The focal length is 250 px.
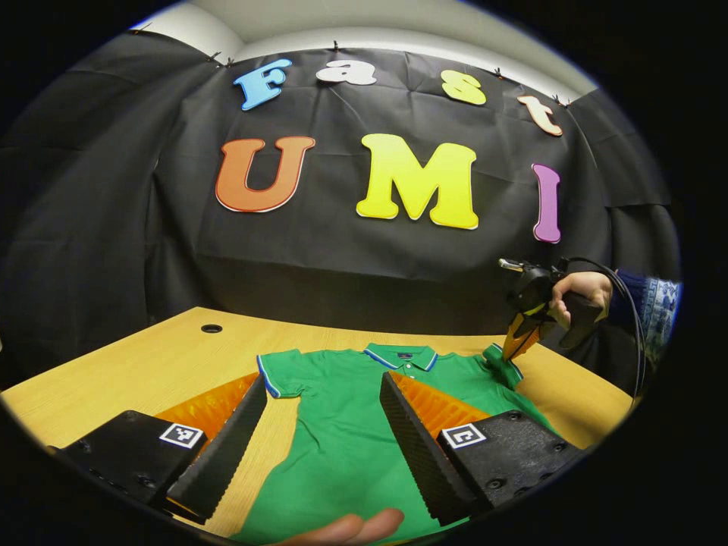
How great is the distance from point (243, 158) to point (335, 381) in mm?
743

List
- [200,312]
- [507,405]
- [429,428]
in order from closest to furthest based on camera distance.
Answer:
[429,428] < [507,405] < [200,312]

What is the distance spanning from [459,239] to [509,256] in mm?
173

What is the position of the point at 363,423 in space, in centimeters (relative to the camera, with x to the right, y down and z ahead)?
(0.7, 22.2, 26.0)

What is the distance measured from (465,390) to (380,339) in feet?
0.965

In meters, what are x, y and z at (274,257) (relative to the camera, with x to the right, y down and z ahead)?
(-0.238, -0.048, 0.617)

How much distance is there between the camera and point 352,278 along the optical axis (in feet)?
2.075

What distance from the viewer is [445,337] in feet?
2.164

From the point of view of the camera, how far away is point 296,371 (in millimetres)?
368

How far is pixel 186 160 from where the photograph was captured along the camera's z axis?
55.3cm

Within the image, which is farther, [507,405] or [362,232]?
[362,232]

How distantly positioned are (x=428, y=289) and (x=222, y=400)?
0.606m

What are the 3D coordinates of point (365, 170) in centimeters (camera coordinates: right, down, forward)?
(1.3, -32.5, 62.4)

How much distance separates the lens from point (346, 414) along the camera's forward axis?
0.908 ft

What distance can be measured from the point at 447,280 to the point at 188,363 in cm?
64.1

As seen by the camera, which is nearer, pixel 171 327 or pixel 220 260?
pixel 171 327

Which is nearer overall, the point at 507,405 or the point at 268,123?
the point at 507,405

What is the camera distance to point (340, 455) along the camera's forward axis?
192 mm

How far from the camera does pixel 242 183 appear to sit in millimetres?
609

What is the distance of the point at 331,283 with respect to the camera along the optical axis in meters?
0.634

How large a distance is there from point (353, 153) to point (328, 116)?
201 mm

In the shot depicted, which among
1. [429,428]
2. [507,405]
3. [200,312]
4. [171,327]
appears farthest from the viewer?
[200,312]

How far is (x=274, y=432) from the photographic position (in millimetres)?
212
